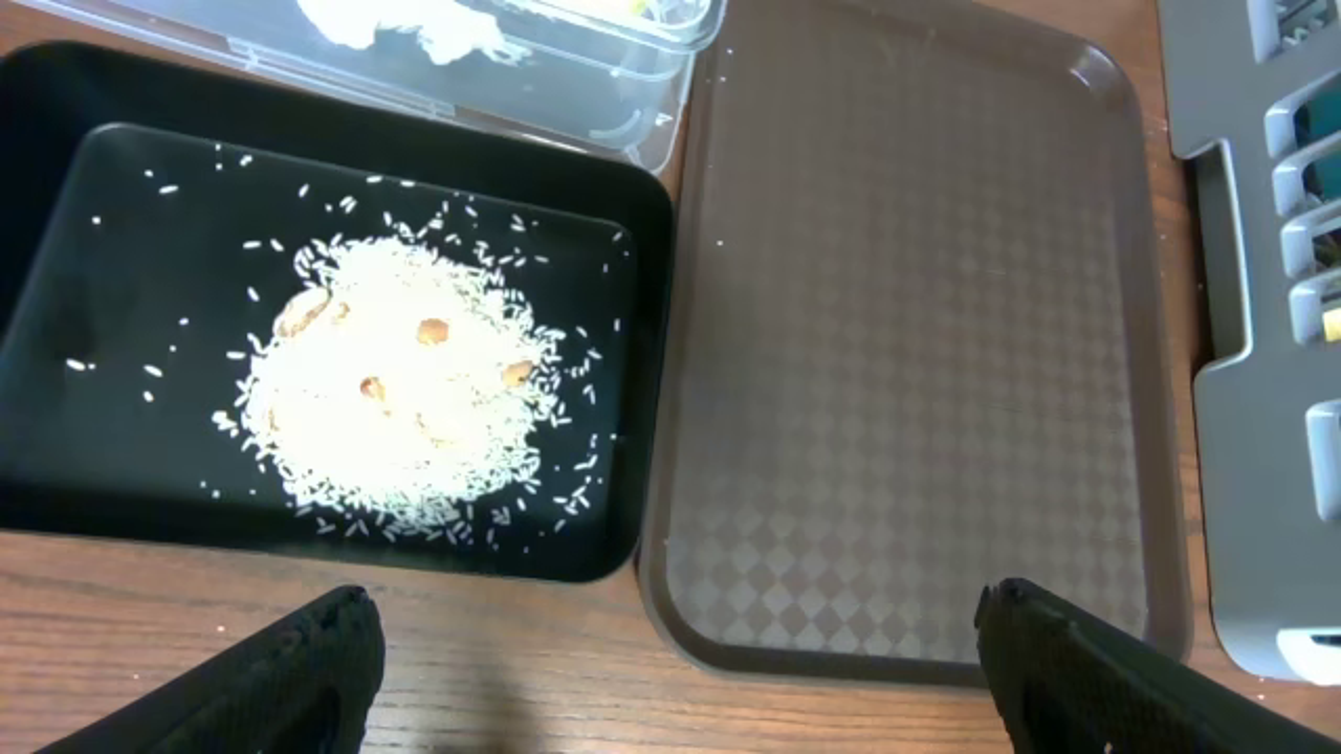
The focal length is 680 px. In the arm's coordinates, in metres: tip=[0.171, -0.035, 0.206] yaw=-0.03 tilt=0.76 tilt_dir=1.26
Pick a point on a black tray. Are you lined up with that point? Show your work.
Black tray: at (114, 118)
Spot straight below the gripper: (553, 583)
Offset right in the picture: about -0.199 m
Offset up in the picture: about 0.193 m
Picture right, in the arm's axes = (cos(yaw), sin(yaw)) = (cos(-0.03), sin(-0.03)) = (1.000, -0.030)
Picture up, in the arm's axes = (-sin(yaw), cos(yaw)) = (0.030, 1.000)
Move = offset right * picture right + offset up * picture up = -0.199 * (1.000, -0.030) + 0.193 * (0.030, 1.000) = (-0.193, 0.199) m
New position = tip + move = (0.171, -0.035) + (-0.193, 0.199) = (-0.022, 0.164) m
Length of the move = sqrt((-0.193)^2 + 0.199^2) = 0.277 m
Lined up (within 0.02 m)? 0.277 >= 0.02, so no
